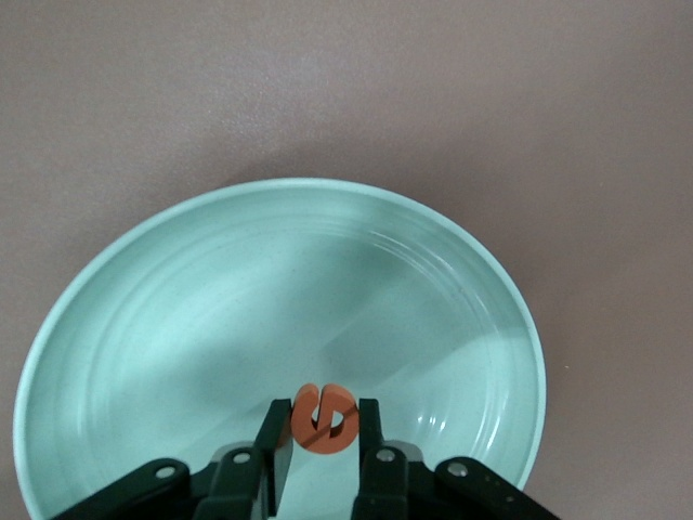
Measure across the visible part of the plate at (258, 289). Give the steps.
Physical span ≈ 17.8 cm
Edges: (28, 357), (532, 324)
Apparent span = √((532 − 28)² + (357 − 324)²) = 505 px
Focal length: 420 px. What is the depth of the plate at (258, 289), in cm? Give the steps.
Distance = focal length × physical span ÷ apparent span = 420 × 17.8 ÷ 505 = 14.8 cm
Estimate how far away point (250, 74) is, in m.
0.15
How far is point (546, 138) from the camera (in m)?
0.18
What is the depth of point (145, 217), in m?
0.16
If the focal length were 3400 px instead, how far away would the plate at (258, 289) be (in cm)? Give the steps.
Distance = focal length × physical span ÷ apparent span = 3400 × 17.8 ÷ 505 = 119.8 cm
